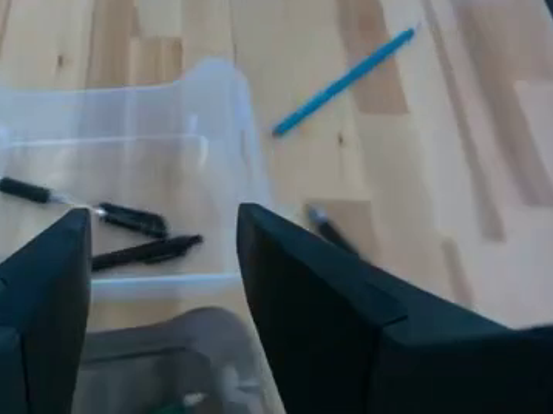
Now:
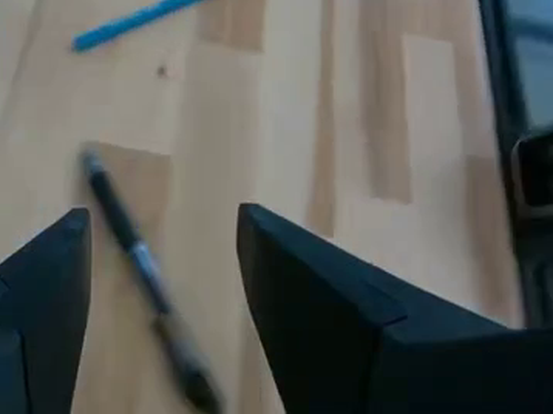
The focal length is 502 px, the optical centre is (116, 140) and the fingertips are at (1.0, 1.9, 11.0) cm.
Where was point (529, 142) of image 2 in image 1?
out of view
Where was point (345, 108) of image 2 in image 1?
[485, 145]
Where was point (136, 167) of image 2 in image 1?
[347, 213]
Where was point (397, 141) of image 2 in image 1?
[533, 161]
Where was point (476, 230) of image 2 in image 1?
out of view
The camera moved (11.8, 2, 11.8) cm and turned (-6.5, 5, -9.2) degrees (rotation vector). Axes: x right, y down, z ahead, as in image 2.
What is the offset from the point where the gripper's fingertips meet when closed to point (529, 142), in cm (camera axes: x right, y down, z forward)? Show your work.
Match in image 1: out of view, so can't triangulate
Depth: about 26.6 cm
Right of the camera: about 22.2 cm
Down from the camera: about 0.1 cm
Offset = (right, down, depth) - fingertips = (22.2, 0.1, 26.6) - (1.0, 1.9, 11.0) = (21.2, -1.8, 15.6) cm
Would closing now pinch that exact spot? no
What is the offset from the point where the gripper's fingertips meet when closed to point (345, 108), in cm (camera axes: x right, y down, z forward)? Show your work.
Match in image 1: (485, 145)
Lens distortion: too large to triangulate
Depth: about 28.8 cm
Right of the camera = (x - centre x) * depth / focal length = (345 - 116) * 28.8 / 502 = 13.1 cm
Down from the camera = (y - centre y) * depth / focal length = (108 - 140) * 28.8 / 502 = -1.8 cm
Offset = (right, down, depth) - fingertips = (13.1, -1.8, 28.8) - (1.0, 1.9, 11.0) = (12.1, -3.7, 17.8) cm
Would closing now pinch that exact spot? no
